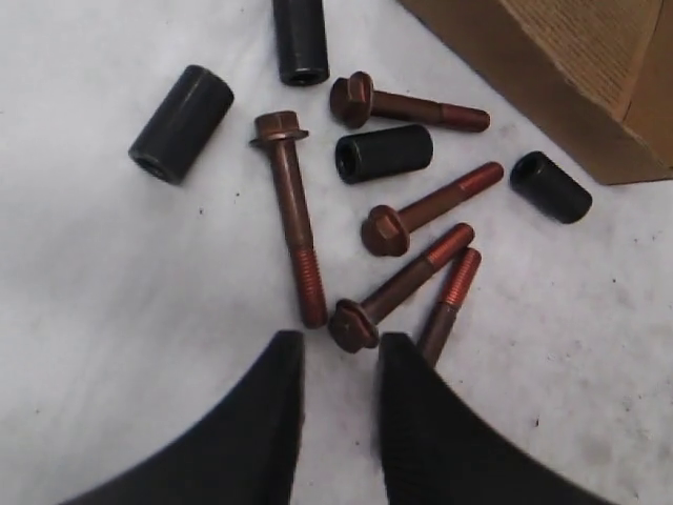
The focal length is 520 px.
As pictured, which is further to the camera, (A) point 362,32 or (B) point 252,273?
(A) point 362,32

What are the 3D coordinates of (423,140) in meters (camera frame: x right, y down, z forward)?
(0.032, -0.033, 0.193)

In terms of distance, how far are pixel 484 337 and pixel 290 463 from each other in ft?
0.448

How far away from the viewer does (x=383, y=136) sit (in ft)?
0.611

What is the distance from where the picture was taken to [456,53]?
221mm

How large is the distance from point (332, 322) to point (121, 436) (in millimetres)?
73

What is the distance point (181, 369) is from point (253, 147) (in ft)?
0.250

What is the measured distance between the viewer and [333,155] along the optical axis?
0.192m

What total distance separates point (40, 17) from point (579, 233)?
0.764 ft

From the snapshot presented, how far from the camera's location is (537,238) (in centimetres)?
23.6

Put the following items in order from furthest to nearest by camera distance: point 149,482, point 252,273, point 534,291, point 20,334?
point 534,291
point 252,273
point 20,334
point 149,482

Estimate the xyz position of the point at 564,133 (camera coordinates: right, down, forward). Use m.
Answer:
(0.102, -0.044, 0.235)

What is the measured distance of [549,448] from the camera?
0.751 ft

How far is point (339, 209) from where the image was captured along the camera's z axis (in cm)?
19.1

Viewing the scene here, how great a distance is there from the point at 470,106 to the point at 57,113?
158 millimetres

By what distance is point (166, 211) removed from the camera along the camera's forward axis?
0.164 m

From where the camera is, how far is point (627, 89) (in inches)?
10.68

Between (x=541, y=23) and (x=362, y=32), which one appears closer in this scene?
(x=362, y=32)

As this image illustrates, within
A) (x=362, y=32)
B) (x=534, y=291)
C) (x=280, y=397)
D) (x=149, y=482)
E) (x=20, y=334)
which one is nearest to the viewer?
(x=149, y=482)

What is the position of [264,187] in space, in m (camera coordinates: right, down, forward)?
(-0.025, -0.015, 0.179)

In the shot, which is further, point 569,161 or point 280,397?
point 569,161

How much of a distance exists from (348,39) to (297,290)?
9.8 cm

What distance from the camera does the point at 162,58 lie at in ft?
0.550
